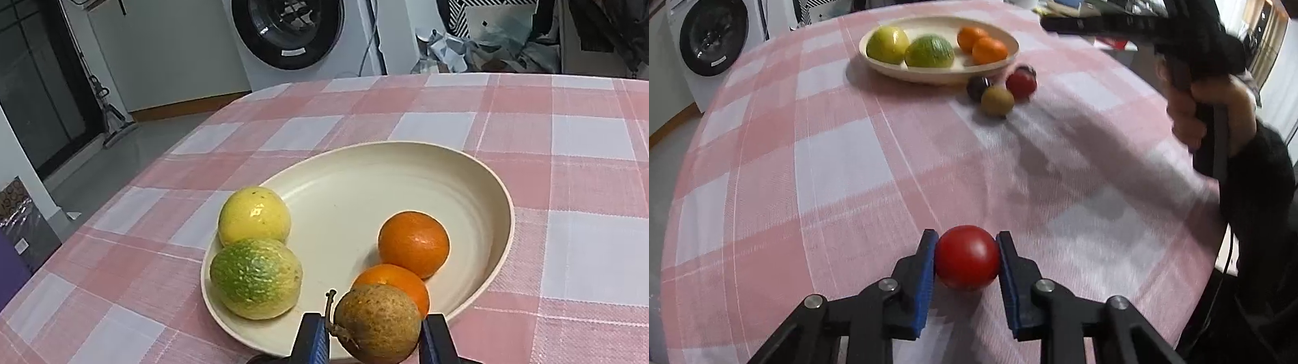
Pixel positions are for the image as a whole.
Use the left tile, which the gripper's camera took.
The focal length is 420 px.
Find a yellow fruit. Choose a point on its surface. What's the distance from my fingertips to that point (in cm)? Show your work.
Where the fingertips would meet: pixel (374, 340), depth ~ 12.9 cm
Yellow fruit: pixel (254, 213), depth ~ 26.6 cm
Forward = object depth - fingertip depth = 26.6 - 12.9 = 13.7 cm
Right of the fingertips ~ -7.7 cm
Down from the fingertips ~ -4.3 cm
Total distance = sqrt(forward**2 + right**2 + down**2) = sqrt(13.7**2 + (-7.7)**2 + (-4.3)**2) = 16.3 cm
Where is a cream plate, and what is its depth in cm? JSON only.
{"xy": [462, 171], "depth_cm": 29.6}
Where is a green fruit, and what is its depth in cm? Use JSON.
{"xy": [255, 277], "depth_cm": 22.2}
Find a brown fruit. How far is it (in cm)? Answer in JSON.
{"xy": [379, 325], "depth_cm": 11.9}
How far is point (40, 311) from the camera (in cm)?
30.9
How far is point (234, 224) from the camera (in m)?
0.262
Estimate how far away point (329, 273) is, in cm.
26.7
